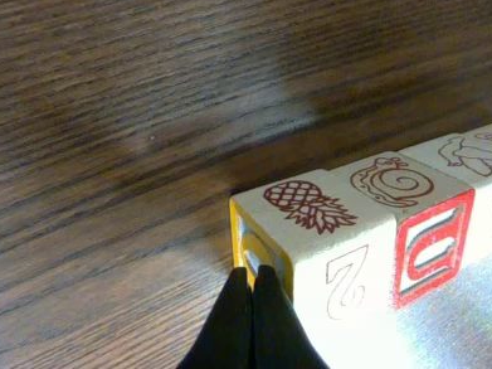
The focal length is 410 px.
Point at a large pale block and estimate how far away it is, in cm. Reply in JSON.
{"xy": [422, 197], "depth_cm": 10.6}
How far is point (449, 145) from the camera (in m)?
0.137
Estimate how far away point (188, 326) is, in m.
0.116
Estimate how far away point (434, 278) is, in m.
0.115
